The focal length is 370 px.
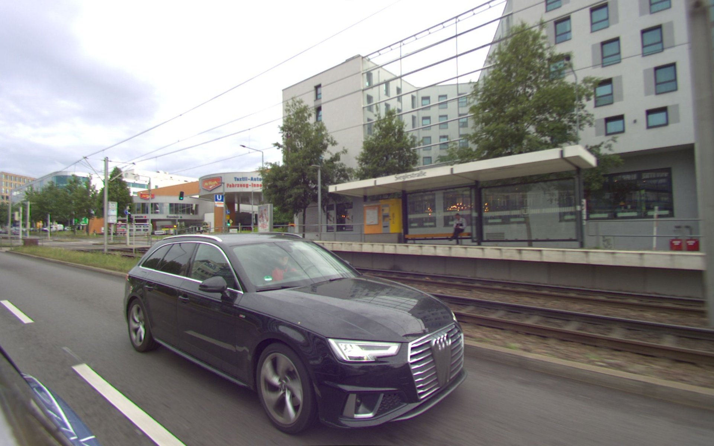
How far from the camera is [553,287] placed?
1023 cm

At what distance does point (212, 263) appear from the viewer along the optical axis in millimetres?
5389

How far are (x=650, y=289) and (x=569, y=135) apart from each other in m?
17.4

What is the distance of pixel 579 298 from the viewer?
8476 mm

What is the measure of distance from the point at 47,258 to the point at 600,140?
36.2 meters

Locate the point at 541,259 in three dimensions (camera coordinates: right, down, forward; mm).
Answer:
(5680, 1113, 11097)

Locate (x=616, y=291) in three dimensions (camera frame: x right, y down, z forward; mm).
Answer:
(7277, 1877, 10213)

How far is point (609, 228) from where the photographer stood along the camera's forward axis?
2893cm

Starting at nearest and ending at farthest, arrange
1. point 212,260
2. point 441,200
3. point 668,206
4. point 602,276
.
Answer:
point 212,260
point 602,276
point 668,206
point 441,200

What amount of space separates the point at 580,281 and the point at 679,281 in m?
2.22

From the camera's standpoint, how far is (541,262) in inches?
463

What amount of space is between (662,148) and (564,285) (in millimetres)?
22075

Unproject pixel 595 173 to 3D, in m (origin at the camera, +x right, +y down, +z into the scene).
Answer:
(15.22, -2.93, 23.15)

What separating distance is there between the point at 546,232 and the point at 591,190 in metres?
9.65

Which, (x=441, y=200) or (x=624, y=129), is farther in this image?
(x=441, y=200)

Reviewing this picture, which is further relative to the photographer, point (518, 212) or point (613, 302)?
point (518, 212)

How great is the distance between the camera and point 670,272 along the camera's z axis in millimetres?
9624

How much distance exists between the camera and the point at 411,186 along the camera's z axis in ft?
52.5

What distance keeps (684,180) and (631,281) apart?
22.9 m

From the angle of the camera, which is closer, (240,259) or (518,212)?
(240,259)

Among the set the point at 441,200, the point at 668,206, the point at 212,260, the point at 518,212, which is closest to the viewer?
the point at 212,260

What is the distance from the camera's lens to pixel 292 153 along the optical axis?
40365 mm

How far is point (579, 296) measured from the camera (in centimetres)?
849
